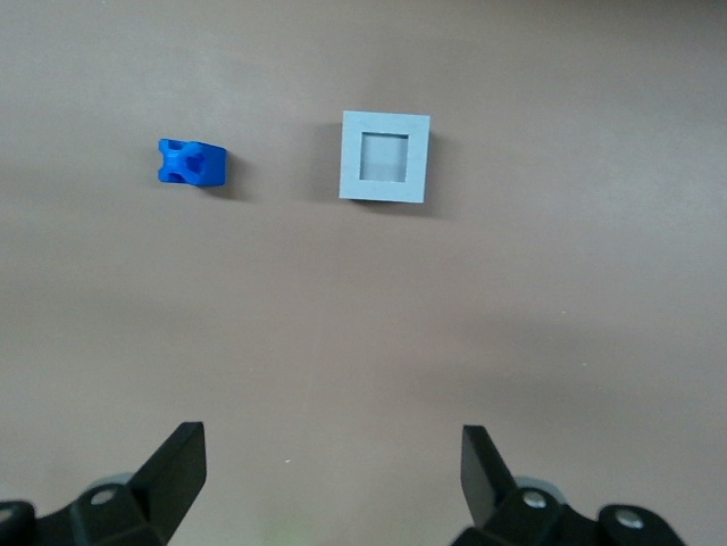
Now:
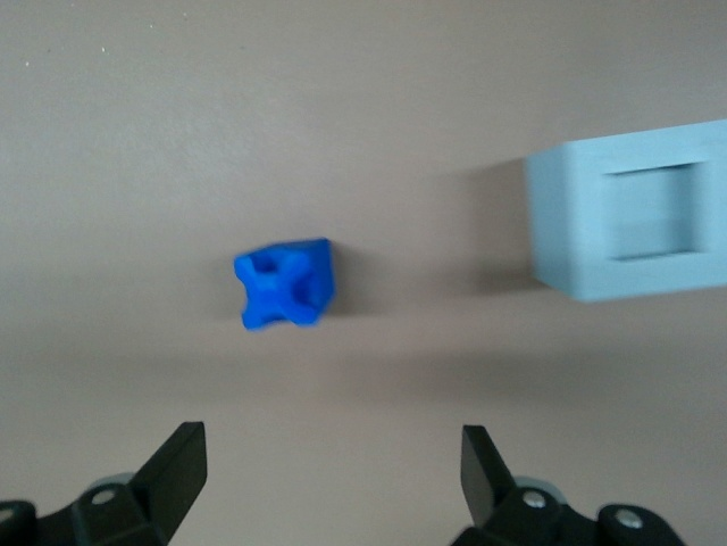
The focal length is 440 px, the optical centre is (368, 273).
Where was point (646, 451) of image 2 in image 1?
[398, 317]
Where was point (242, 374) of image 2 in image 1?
[159, 225]
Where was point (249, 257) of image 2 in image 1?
[167, 140]
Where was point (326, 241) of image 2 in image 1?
[224, 150]
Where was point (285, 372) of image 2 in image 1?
[186, 228]
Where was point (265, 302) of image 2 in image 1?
[171, 165]
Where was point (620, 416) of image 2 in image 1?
[385, 292]
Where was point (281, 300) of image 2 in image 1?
[180, 166]
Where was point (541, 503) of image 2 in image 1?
on the gripper
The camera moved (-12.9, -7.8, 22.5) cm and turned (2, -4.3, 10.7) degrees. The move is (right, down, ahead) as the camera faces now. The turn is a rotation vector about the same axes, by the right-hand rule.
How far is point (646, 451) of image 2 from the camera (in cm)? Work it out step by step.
In image 1: (398, 317)
Lens distortion: small
Corrected for the turn = (398, 317) rotated by (-2, 4.3, -10.7) degrees = (441, 323)
Parallax in x = 441 - 646 = -205 px
Pixels from centre = 441 - 368 = 73 px
Depth = (focal length × move right - pixels from centre × move ahead) / parallax = (440 × (-12.9) - 73 × 22.5) / (-205) = (-5676 - 1642.5) / (-205) = -7318.5 / (-205) = 35.7 cm
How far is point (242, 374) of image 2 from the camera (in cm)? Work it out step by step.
In image 1: (159, 225)
Lens distortion: small
Corrected for the turn = (159, 225) rotated by (-2, 4.3, -10.7) degrees = (195, 277)
Parallax in y = 277 - 374 = -97 px
Pixels from centre = 277 - 273 = 4 px
Depth = (focal length × move down - pixels from centre × move ahead) / parallax = (440 × (-7.8) - 4 × 22.5) / (-97) = (-3432 - 90) / (-97) = -3522 / (-97) = 36.3 cm
